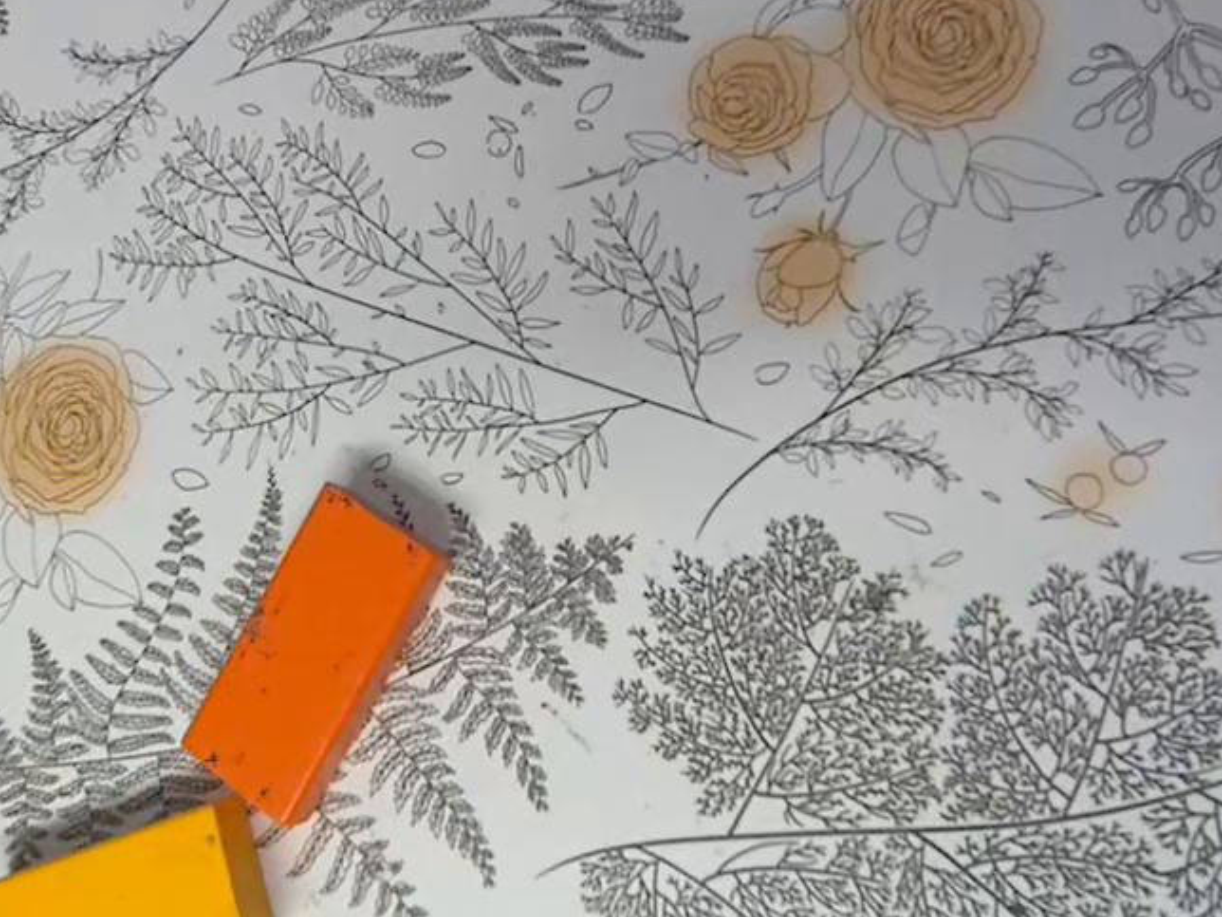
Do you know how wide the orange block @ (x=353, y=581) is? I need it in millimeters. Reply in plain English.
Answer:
Something like 31 millimeters.
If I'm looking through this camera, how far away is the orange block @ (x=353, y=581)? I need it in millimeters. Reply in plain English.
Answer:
266 millimeters from the camera.
